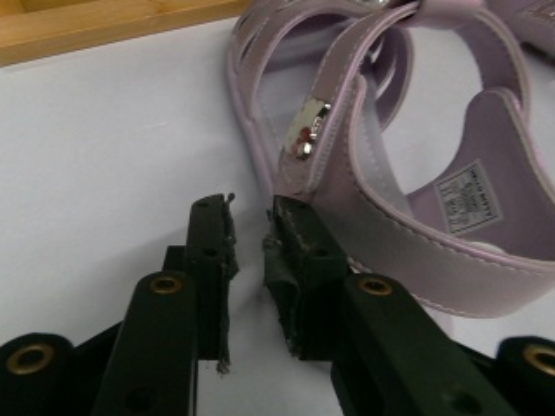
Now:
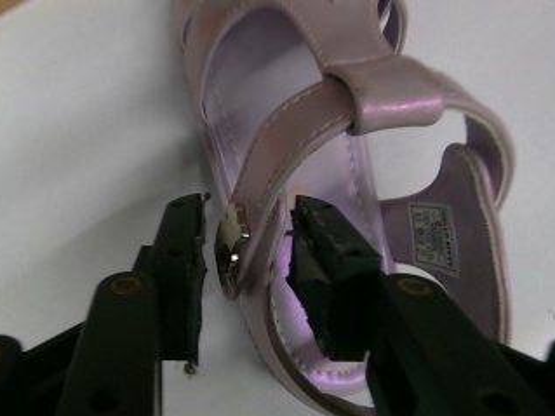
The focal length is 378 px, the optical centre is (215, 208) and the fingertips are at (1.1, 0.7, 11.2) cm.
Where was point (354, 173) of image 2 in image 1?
[378, 169]
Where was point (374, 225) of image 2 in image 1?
[406, 213]
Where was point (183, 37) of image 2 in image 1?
[240, 59]
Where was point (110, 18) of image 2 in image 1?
[175, 60]
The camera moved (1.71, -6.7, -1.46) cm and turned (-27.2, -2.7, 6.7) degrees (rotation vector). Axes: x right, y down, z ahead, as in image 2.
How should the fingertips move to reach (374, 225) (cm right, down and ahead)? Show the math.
Same point in image 1: (406, 213)
Lens distortion: small
With the camera's turn undone = (406, 213) rotated by (27.2, 2.7, -6.7) degrees = (445, -11)
Shift in y = -11 - 225 = -236 px
Pixels from centre = -11 - 208 = -219 px
Depth = (focal length * move down - pixels from centre * move ahead) / shift = (378 * (-6.7) - (-219) * (-1.46)) / (-236) = (-2532.6 - 319.74) / (-236) = -2852.34 / (-236) = 12.1 cm
Right of the camera = (x - centre x) * depth / focal length = (374 - 215) * 12.1 / 378 = 5.1 cm
Down from the camera = (y - centre y) * depth / focal length = (225 - 208) * 12.1 / 378 = 0.5 cm
Offset = (right, down, depth) - fingertips = (5.1, 0.5, 12.1) - (1.1, 0.7, 11.2) = (4.0, -0.2, 0.9) cm
Would the fingertips close on that exact spot? maybe
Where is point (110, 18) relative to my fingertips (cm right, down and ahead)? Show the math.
Same point in image 1: (175, 60)
Lens distortion: small
With the camera's turn undone = (175, 60) rotated by (27.2, 2.7, -6.7) degrees = (144, -209)
Shift in y = -209 - 18 = -227 px
Pixels from centre = -209 - 208 = -417 px
Depth = (focal length * move down - pixels from centre * move ahead) / shift = (378 * (-6.7) - (-417) * (-1.46)) / (-227) = (-2532.6 - 608.82) / (-227) = -3141.42 / (-227) = 13.8 cm
Right of the camera = (x - centre x) * depth / focal length = (110 - 215) * 13.8 / 378 = -3.8 cm
Down from the camera = (y - centre y) * depth / focal length = (18 - 208) * 13.8 / 378 = -6.9 cm
Offset = (right, down, depth) - fingertips = (-3.8, -6.9, 13.8) - (1.1, 0.7, 11.2) = (-4.9, -7.6, 2.6) cm
Would the fingertips close on that exact spot? no
